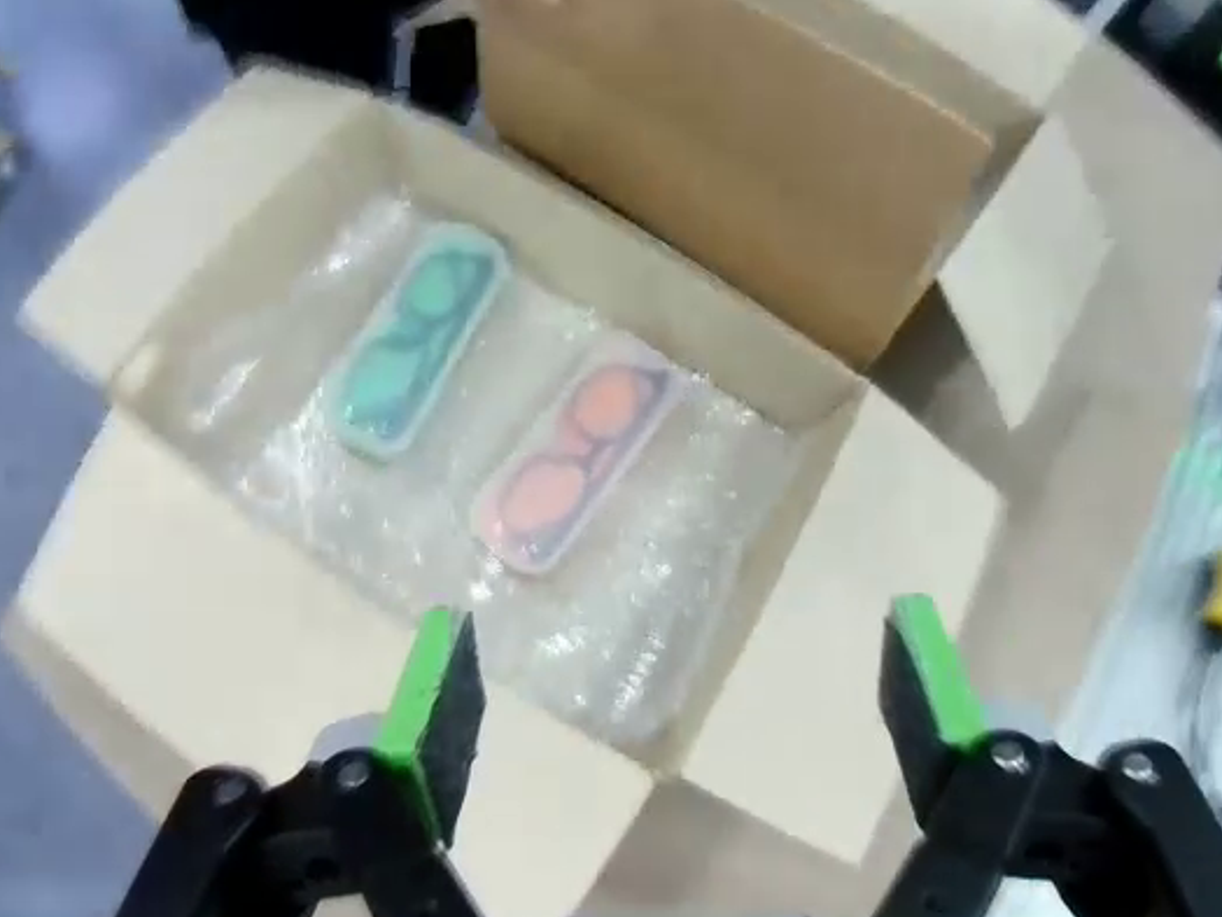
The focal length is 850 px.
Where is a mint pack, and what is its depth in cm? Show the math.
Position in the image: (411, 339)
Edges: (349, 446), (482, 232)
Span in pixels = √((482 − 349)² + (446 − 232)²) = 252 px
Physical span ≈ 16.1 cm
Depth = focal length × physical span / span in pixels = 850 × 16.1 / 252 = 54.3 cm
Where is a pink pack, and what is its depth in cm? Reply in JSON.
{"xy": [572, 453], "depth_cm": 53.6}
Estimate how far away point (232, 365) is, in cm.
48.1
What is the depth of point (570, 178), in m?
0.573
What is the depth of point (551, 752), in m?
0.369
